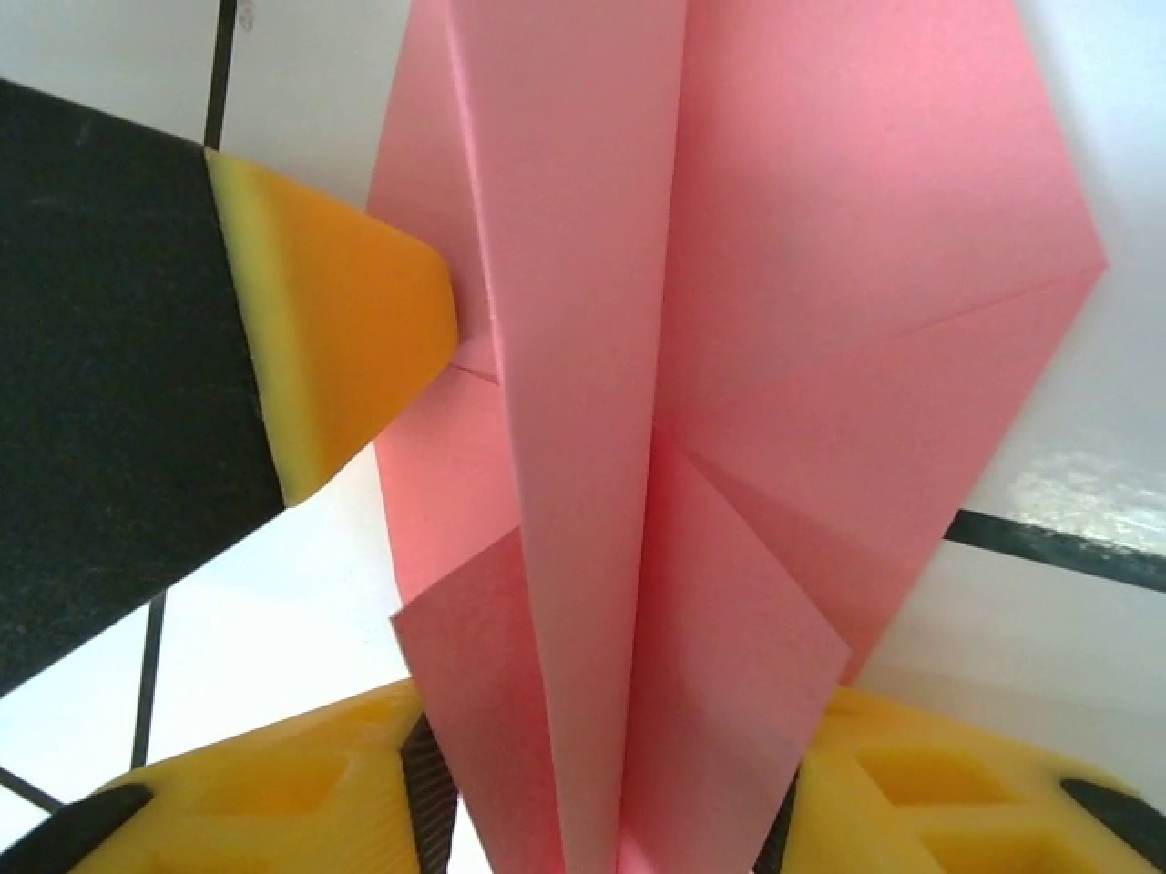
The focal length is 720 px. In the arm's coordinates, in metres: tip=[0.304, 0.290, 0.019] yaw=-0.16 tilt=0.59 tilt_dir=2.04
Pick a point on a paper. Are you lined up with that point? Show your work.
Paper: at (784, 237)
Spot straight below the gripper: (598, 710)
Offset right in the picture ≈ 0.025 m
Offset up in the picture ≈ 0.059 m
Picture right, in the arm's axes = (cos(yaw), sin(yaw)) = (cos(-0.16), sin(-0.16)) = (0.987, -0.159)
Picture up, in the arm's axes = (-sin(yaw), cos(yaw)) = (0.159, 0.987)
Move = offset right × picture right + offset up × picture up = 0.025 × (0.987, -0.159) + 0.059 × (0.159, 0.987) = (0.034, 0.054) m
Target = tip + move = (0.304, 0.290) + (0.034, 0.054) = (0.338, 0.344) m
Distance to move = √(0.034² + 0.054²) = 0.064 m
Lined up (within 0.02 m)? 0.064 ≥ 0.02, so no
